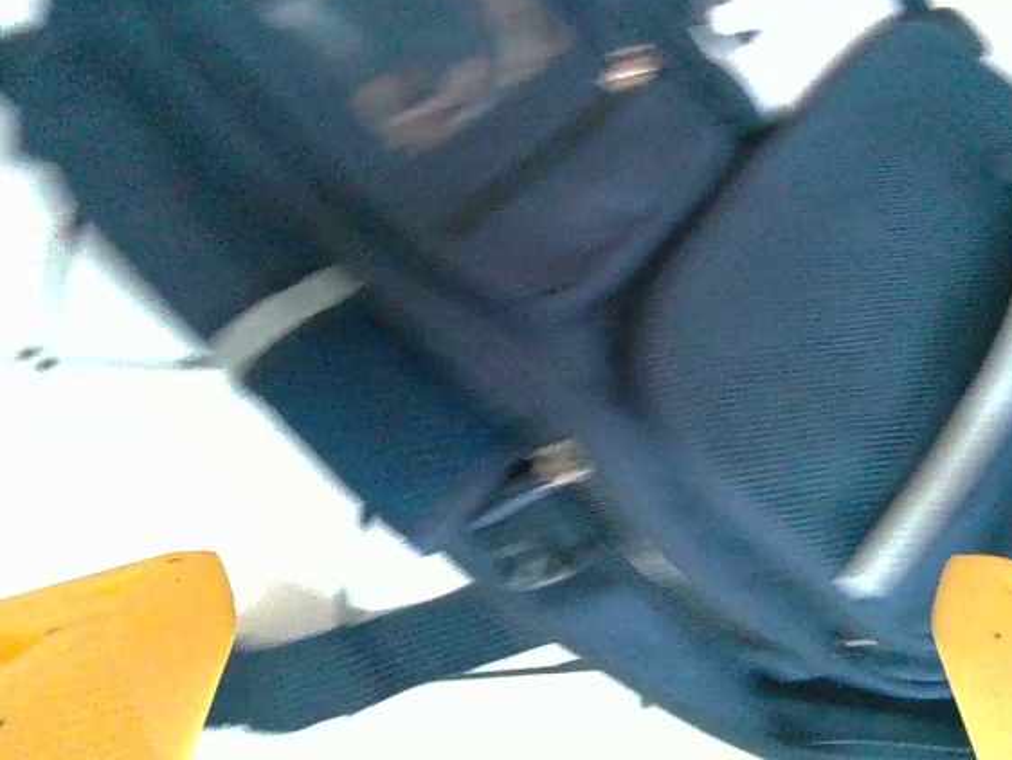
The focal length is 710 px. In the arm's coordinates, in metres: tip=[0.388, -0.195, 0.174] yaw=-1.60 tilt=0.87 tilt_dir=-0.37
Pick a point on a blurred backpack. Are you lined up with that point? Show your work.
Blurred backpack: at (811, 310)
Spot straight below the gripper: (402, 587)
Error right in the image ~ 0.119 m
Error up in the image ~ 0.089 m
Image right, in the arm's axes = (cos(yaw), sin(yaw)) = (cos(-1.60), sin(-1.60)) = (-0.029, -1.000)
Image up, in the arm's axes = (-sin(yaw), cos(yaw)) = (1.000, -0.029)
Move = error right * image right + error up * image up = 0.119 * (-0.029, -1.000) + 0.089 * (1.000, -0.029) = (0.086, -0.122) m
Goal = tip + move = (0.388, -0.195) + (0.086, -0.122) = (0.474, -0.317) m
Length of the move = sqrt(0.086**2 + (-0.122)**2) = 0.149 m
Lined up (within 0.02 m)? 0.149 >= 0.02, so no
